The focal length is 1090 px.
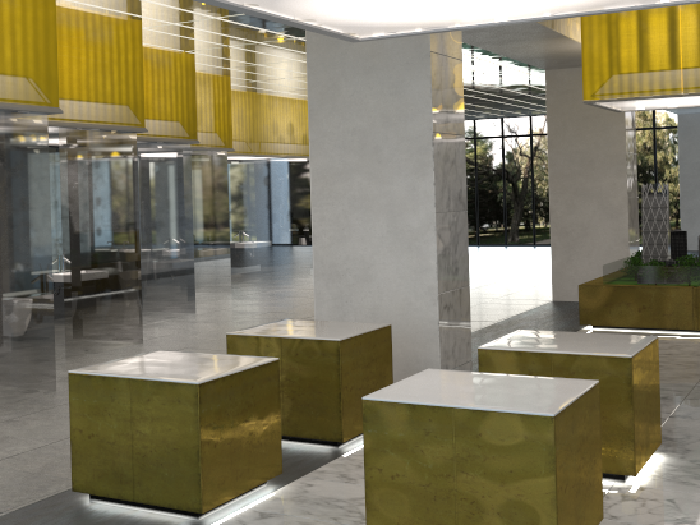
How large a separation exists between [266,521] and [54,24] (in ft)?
26.9

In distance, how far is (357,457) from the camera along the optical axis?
37.7 ft

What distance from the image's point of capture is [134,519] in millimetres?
9003

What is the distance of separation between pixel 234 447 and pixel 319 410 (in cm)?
241

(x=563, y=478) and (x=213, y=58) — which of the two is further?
(x=213, y=58)

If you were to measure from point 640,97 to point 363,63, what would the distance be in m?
8.14

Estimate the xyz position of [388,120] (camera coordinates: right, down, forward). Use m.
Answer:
(0.46, -1.80, 14.53)

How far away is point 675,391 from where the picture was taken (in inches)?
622

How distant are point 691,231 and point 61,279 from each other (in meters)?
32.1

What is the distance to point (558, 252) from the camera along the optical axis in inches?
1096

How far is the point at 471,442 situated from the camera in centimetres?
811

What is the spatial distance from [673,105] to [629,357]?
1396 centimetres

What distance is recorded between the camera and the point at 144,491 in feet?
29.9

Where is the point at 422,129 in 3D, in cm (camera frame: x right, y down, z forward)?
(85, -166, 1440)

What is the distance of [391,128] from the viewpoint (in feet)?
47.7

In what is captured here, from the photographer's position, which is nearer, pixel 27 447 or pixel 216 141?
pixel 27 447

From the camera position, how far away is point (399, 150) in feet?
47.6

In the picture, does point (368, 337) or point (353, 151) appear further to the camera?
point (353, 151)

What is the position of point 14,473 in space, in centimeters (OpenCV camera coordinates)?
(-317, 208, 1027)

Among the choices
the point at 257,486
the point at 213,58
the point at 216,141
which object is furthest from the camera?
the point at 216,141

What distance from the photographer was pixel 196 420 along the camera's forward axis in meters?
8.88

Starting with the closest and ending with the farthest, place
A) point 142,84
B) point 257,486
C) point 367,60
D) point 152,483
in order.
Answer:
point 152,483 → point 257,486 → point 367,60 → point 142,84

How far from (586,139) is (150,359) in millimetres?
19117
